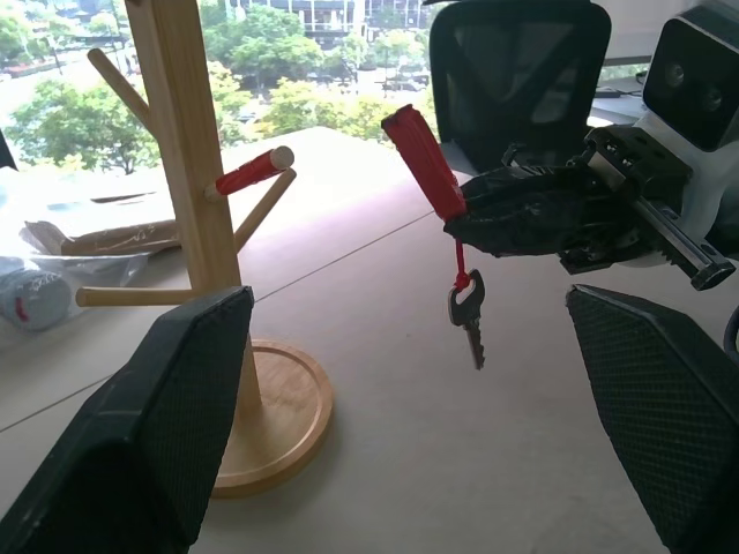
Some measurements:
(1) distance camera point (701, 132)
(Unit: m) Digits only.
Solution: 0.175
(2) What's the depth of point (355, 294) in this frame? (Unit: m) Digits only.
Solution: 0.453
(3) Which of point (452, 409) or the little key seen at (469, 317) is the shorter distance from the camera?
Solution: little key seen at (469, 317)
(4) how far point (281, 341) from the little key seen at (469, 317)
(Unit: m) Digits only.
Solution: 0.224
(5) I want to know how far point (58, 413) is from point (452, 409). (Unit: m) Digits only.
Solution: 0.284
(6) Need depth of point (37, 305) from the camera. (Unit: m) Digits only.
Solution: 0.392
